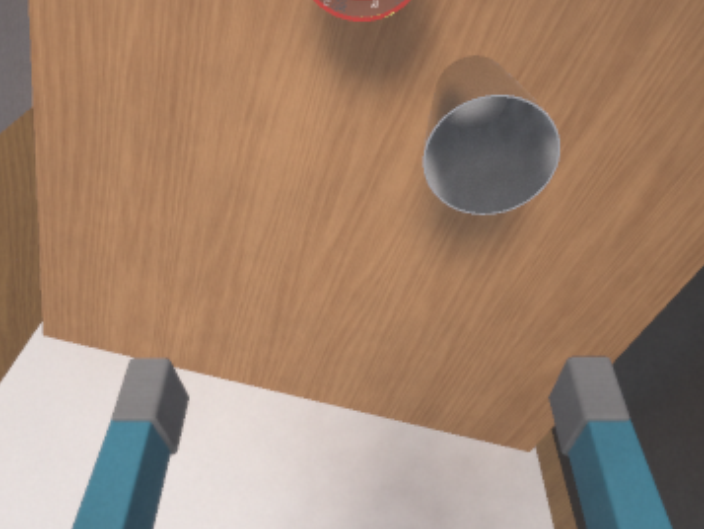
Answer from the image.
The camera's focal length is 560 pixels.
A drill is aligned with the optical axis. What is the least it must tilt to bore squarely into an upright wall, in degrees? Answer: 50
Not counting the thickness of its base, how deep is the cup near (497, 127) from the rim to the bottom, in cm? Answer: 11.3
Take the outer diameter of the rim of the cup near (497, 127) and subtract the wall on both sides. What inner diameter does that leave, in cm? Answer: 9.2
